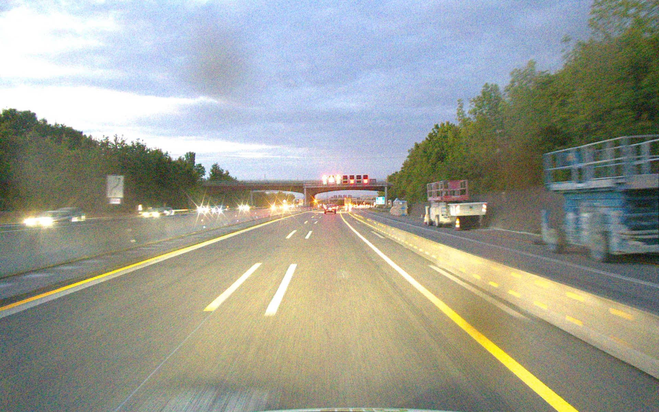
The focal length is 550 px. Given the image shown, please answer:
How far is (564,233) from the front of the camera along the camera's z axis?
17623 millimetres

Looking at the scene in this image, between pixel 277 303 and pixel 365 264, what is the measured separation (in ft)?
19.2

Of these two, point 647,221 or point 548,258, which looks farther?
point 548,258

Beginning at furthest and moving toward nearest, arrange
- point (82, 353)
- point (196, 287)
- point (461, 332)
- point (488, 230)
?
1. point (488, 230)
2. point (196, 287)
3. point (461, 332)
4. point (82, 353)

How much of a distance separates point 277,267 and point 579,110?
65.8 feet

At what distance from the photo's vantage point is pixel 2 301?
809cm

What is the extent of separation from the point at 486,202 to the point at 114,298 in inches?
1067

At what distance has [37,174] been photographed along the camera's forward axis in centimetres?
7444

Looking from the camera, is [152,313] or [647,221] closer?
[152,313]

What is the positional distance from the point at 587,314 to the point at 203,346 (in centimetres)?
433

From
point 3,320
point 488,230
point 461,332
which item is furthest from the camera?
point 488,230

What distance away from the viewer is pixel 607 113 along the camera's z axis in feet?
92.3

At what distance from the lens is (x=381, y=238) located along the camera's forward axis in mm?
24948

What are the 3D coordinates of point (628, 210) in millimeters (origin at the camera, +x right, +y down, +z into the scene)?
(7850, 208, 14819)

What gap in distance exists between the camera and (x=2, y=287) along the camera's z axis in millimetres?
9497

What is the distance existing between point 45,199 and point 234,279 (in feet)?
227

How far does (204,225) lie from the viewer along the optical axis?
28317 millimetres

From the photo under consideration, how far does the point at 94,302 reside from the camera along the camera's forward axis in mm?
8411

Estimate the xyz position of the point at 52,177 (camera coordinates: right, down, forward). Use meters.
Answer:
(-36.10, -3.08, 70.84)

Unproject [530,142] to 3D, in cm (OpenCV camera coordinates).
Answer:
(1128, -328, 3202)

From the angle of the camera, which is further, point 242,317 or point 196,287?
point 196,287

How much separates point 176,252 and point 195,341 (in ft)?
37.7

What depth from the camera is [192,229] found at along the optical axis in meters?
25.5
